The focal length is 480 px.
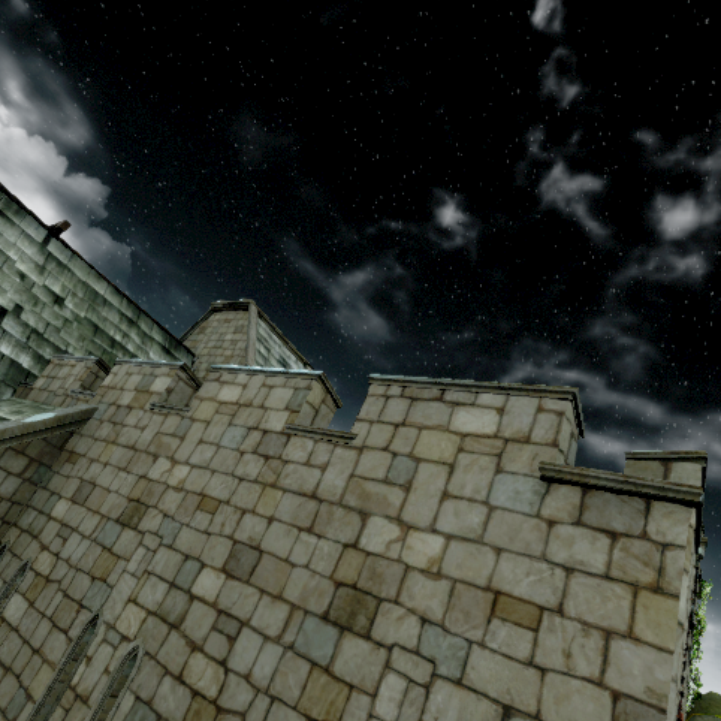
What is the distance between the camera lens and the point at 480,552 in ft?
13.3

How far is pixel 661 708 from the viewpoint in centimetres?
293

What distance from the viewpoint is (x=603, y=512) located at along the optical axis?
12.5ft

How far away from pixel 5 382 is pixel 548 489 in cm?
1248

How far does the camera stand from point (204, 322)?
20.3 m

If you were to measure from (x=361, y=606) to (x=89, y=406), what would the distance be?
7.20 metres

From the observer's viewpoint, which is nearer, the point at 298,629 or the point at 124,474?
the point at 298,629

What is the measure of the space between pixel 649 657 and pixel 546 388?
7.70 feet

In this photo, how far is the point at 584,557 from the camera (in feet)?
12.0

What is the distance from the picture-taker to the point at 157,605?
210 inches

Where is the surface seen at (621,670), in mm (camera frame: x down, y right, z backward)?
(2110, 1766, -3132)

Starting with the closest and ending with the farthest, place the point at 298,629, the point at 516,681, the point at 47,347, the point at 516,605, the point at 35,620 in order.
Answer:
1. the point at 516,681
2. the point at 516,605
3. the point at 298,629
4. the point at 35,620
5. the point at 47,347

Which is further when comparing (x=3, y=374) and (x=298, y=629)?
(x=3, y=374)

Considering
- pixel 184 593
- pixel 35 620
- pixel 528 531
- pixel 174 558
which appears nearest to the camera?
pixel 528 531

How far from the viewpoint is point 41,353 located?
1257cm

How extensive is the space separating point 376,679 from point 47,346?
42.2 ft

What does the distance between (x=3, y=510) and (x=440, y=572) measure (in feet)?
25.6

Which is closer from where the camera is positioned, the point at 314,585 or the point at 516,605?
the point at 516,605

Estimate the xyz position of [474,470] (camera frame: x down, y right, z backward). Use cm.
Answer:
(107, 110, -455)

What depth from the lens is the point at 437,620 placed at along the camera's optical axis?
3.86m

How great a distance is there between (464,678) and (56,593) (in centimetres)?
580

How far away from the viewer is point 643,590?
336 centimetres

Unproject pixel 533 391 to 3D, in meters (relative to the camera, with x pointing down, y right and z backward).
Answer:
(0.33, 1.71, -4.78)
